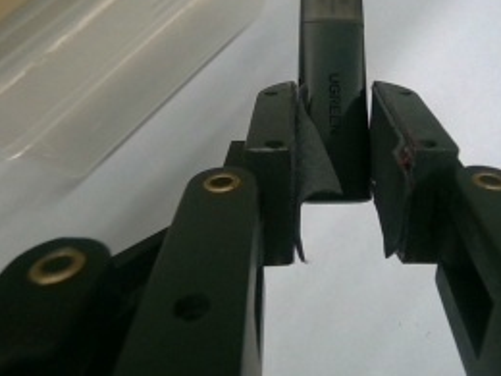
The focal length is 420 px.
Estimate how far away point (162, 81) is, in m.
0.203
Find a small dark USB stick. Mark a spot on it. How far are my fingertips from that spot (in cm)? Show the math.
Where the fingertips would meet: at (330, 126), depth ~ 10.8 cm
Small dark USB stick: at (334, 62), depth ~ 9.8 cm
Forward = object depth - fingertip depth = 9.8 - 10.8 = -1.0 cm
Right of the fingertips ~ 0.0 cm
Down from the fingertips ~ -1.5 cm
Total distance = sqrt(forward**2 + right**2 + down**2) = sqrt((-1.0)**2 + 0.0**2 + (-1.5)**2) = 1.8 cm
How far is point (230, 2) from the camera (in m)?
0.220
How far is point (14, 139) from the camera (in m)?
0.186
